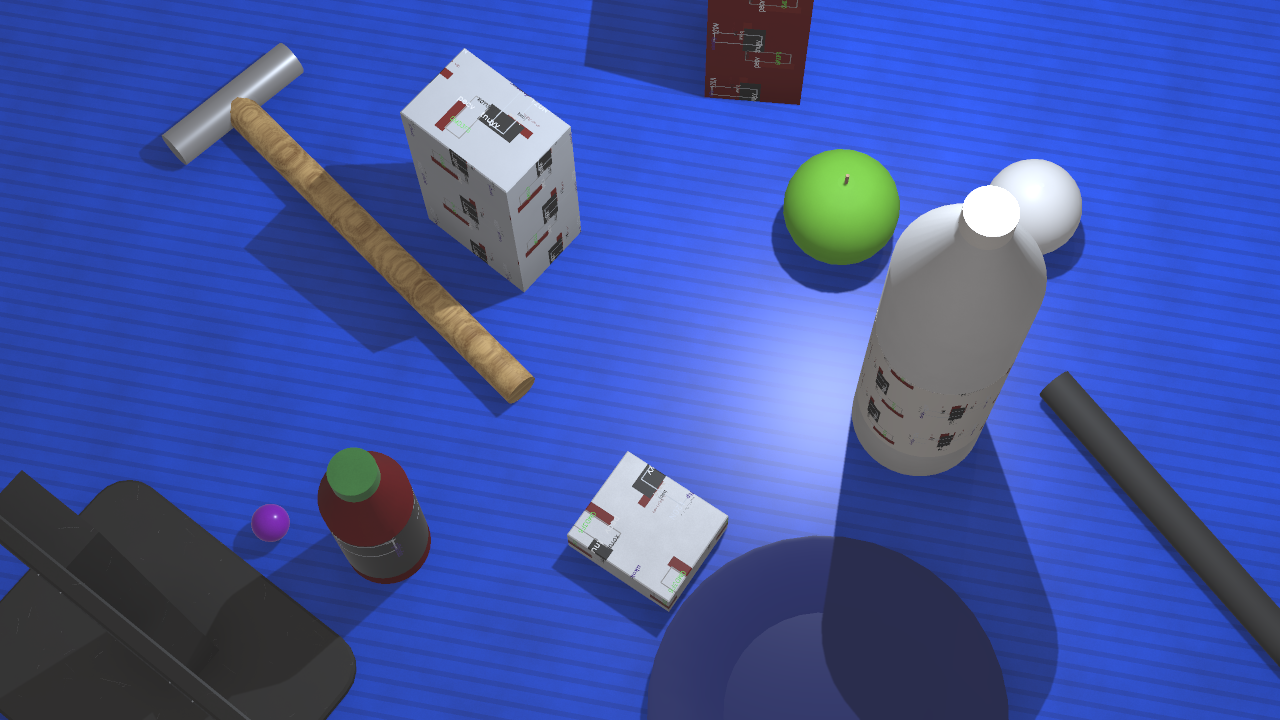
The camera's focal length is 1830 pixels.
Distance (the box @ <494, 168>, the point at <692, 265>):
0.20 m
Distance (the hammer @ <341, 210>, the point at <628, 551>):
0.32 m
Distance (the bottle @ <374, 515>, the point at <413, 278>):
0.22 m
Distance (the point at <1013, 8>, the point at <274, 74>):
0.55 m
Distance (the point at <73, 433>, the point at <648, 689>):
0.43 m
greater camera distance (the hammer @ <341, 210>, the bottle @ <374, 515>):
the hammer
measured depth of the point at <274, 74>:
1.33 m
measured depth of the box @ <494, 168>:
1.15 m
